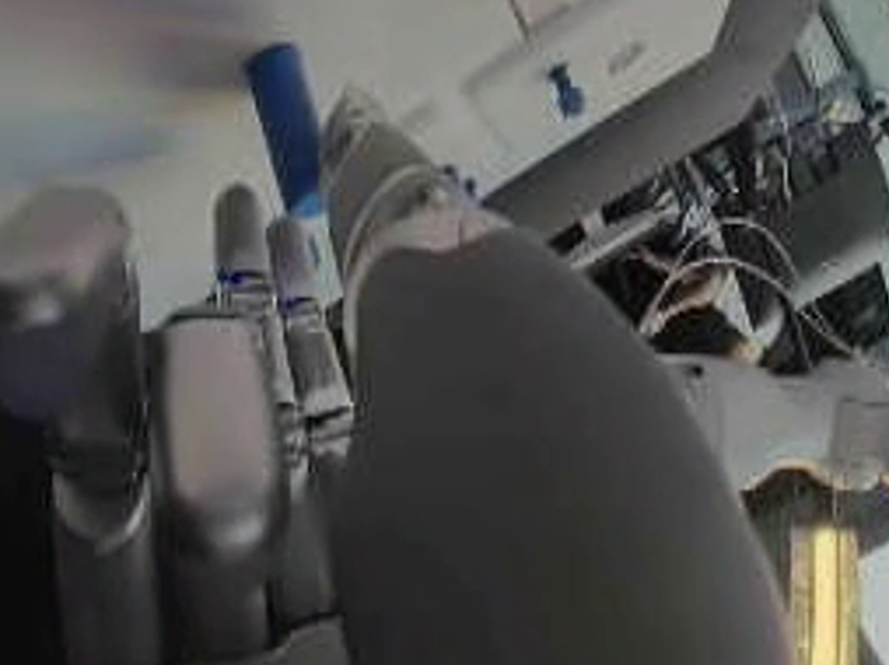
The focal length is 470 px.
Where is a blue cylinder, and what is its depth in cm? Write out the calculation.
Position in the image: (288, 113)
Edge pixels: (270, 48), (313, 210)
Span in pixels = sqrt((313 - 270)^2 + (210 - 48)^2) = 168 px
Real span: about 4.1 cm
Distance = focal length * real span / span in pixels = 470 * 4.1 / 168 = 11.5 cm
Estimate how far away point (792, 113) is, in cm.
113.2
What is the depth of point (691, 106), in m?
0.412
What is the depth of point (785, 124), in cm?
112.6
